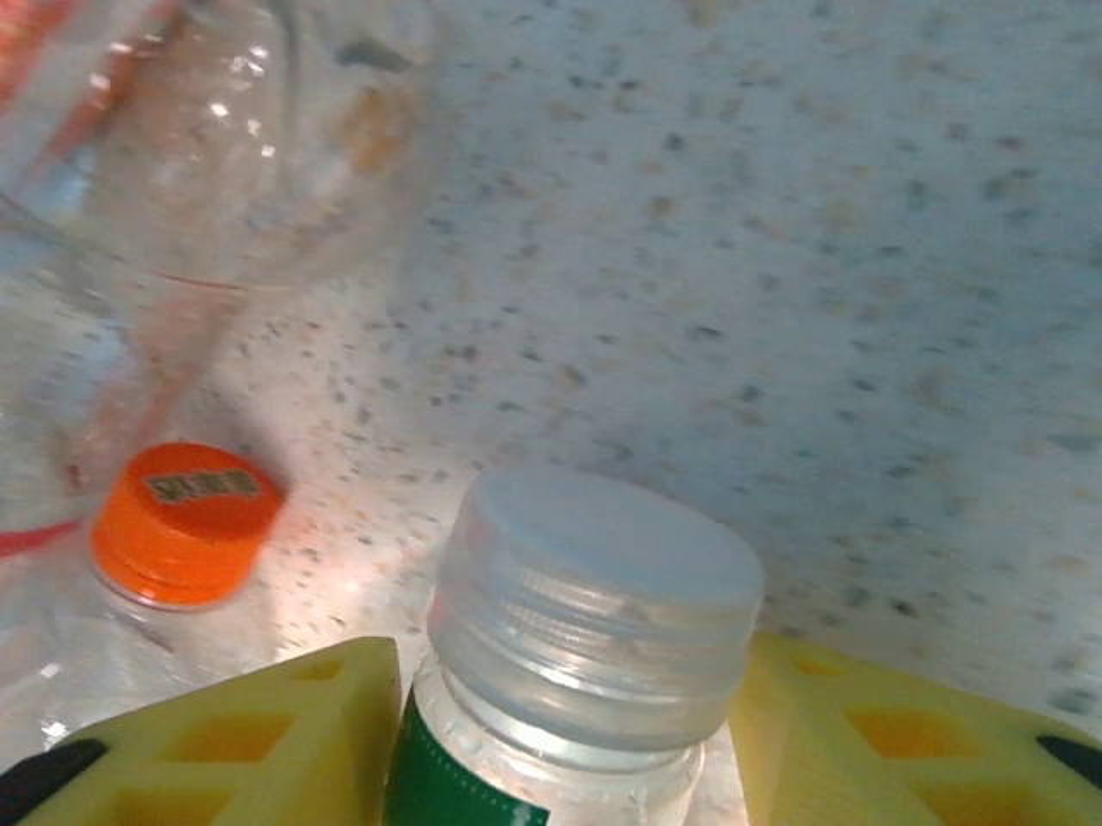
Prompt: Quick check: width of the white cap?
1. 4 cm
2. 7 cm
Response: 1

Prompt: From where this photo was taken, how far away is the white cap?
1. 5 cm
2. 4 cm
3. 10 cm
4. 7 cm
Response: 4

